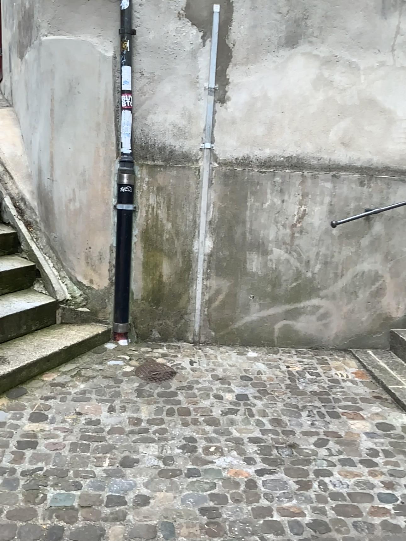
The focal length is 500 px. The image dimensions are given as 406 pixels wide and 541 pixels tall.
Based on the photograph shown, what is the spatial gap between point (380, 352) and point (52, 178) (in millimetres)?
2667

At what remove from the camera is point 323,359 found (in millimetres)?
3571

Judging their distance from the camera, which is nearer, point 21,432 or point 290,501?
point 290,501

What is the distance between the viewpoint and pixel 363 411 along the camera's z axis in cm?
292

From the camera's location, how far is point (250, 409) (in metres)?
2.86

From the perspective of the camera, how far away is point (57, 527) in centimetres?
194

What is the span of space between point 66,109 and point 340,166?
195 cm

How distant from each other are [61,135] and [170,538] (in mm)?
2654

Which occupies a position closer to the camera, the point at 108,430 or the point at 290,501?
the point at 290,501

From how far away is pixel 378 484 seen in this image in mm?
2312

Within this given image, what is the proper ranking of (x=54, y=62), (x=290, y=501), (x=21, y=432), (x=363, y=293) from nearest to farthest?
(x=290, y=501) → (x=21, y=432) → (x=54, y=62) → (x=363, y=293)

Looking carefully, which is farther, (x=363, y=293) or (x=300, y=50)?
(x=363, y=293)

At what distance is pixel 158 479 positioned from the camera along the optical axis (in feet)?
7.33

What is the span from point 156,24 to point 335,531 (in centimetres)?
314

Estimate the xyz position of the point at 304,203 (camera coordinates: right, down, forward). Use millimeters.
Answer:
(724, -473, 3600)

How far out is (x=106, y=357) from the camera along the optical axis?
10.8 feet

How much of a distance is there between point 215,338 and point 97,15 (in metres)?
2.35

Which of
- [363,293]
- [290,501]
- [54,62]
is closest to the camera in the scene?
[290,501]

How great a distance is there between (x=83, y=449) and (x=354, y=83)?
2.94 metres

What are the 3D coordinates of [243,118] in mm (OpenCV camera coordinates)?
(281, -1051, 3515)

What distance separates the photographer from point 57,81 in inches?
136

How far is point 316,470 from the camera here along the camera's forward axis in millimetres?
2375

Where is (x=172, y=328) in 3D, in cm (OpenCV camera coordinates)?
(-22, 42, 365)
